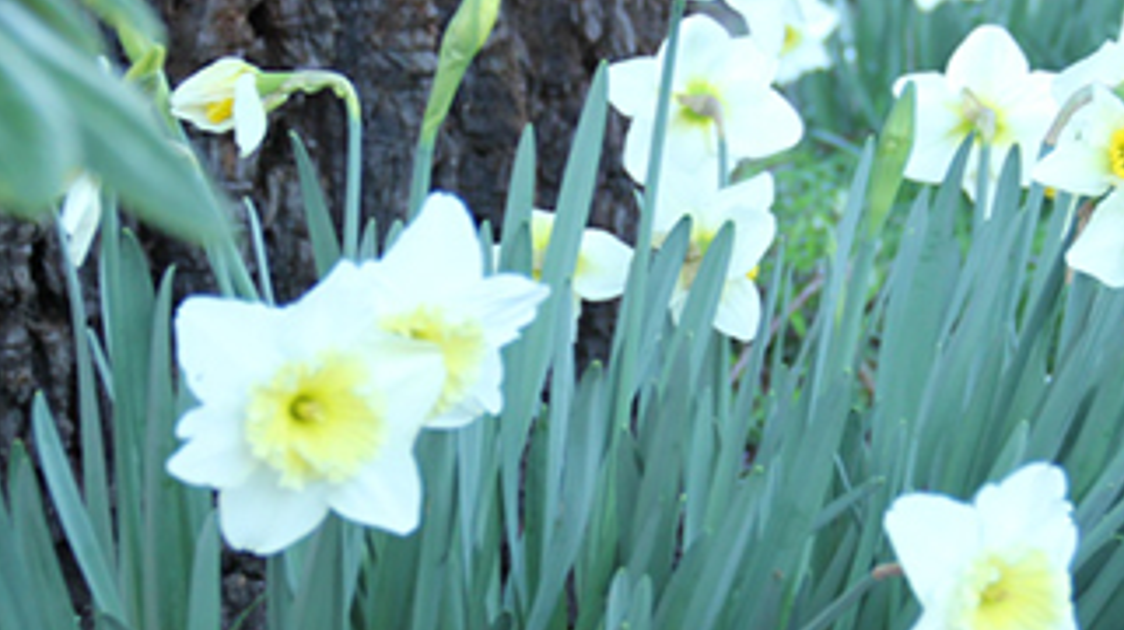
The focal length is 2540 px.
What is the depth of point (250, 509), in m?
0.777
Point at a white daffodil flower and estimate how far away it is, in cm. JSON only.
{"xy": [302, 414], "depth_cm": 77.5}
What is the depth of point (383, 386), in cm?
77.3
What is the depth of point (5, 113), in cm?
65.3
